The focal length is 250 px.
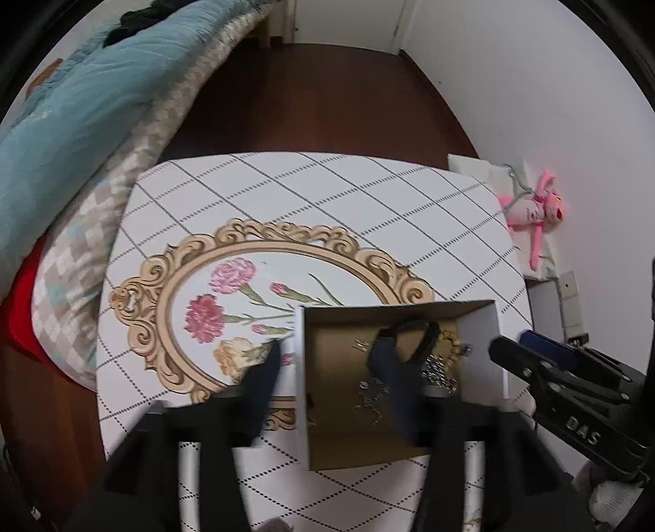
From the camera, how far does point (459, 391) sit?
0.751ft

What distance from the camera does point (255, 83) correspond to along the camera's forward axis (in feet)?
3.368

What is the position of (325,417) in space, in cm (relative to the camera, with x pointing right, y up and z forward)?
(-0.3, -13.0, 21.0)

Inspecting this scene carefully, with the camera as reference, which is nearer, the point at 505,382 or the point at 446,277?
the point at 505,382

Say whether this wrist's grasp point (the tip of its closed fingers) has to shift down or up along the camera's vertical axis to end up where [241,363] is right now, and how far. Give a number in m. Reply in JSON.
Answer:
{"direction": "down", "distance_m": 0.046}

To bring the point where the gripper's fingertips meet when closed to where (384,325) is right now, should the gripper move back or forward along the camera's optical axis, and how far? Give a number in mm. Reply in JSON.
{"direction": "forward", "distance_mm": 107}

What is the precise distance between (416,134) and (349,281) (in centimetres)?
110.3

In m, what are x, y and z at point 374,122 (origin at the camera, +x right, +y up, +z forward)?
(0.212, 0.722, 1.000)

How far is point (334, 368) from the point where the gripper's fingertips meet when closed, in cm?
10.8

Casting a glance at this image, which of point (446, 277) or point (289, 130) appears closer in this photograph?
point (446, 277)

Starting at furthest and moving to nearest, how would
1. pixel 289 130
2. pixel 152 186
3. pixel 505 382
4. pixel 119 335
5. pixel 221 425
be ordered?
pixel 289 130, pixel 152 186, pixel 119 335, pixel 505 382, pixel 221 425

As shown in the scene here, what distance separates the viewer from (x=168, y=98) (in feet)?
1.107

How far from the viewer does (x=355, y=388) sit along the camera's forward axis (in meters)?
0.222

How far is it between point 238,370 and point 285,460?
0.100m

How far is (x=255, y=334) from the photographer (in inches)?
9.01

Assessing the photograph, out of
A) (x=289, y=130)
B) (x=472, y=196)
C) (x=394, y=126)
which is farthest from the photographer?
(x=394, y=126)

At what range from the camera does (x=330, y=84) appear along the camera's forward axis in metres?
1.086

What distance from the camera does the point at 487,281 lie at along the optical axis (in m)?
0.281

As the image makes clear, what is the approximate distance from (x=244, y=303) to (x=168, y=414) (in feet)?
0.578

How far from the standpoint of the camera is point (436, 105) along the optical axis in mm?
1152

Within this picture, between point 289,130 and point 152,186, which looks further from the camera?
point 289,130

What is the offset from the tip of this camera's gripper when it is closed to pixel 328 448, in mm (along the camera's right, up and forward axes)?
(0, -109, 47)

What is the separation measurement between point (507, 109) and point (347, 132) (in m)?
0.713

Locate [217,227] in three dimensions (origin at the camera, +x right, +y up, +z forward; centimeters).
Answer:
(-12.4, 5.6, 25.9)

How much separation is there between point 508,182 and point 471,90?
599mm

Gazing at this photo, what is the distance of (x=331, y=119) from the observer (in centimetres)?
96.9

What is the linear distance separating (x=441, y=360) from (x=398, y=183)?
0.227 meters
